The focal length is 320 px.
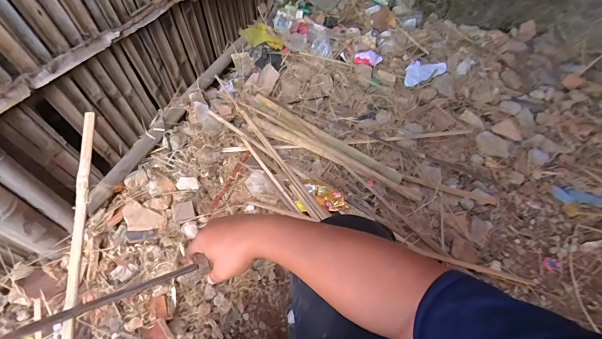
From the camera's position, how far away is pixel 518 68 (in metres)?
1.226

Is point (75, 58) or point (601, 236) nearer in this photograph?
point (75, 58)

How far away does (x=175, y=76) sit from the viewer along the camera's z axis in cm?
104.8

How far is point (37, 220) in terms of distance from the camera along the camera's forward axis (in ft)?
2.423

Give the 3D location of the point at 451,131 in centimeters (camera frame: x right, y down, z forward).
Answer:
(49.0, -12.4, 104.8)

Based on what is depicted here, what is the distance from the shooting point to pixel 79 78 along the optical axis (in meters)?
0.770

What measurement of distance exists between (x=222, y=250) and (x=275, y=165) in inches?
22.65

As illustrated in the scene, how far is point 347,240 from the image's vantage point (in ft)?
1.257

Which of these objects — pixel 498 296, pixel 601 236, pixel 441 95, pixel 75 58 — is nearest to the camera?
pixel 498 296

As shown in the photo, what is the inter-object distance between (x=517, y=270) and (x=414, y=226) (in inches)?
10.98

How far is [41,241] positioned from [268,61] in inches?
35.94

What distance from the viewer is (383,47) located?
1.311 meters

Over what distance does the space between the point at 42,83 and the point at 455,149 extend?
3.616 ft

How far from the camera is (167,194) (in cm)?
89.5

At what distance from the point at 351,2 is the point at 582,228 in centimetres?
122.6

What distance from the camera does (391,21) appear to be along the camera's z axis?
1.424 meters

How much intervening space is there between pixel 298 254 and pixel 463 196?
0.716 metres

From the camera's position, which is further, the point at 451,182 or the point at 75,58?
the point at 451,182

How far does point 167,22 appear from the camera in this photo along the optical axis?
0.957 meters

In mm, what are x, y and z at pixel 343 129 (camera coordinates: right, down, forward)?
(139, -130, 1050)

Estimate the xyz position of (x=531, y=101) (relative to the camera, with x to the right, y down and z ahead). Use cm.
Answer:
(82.8, -24.5, 115.9)

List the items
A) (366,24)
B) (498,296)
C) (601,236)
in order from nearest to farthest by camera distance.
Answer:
1. (498,296)
2. (601,236)
3. (366,24)

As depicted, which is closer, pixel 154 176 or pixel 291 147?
pixel 154 176
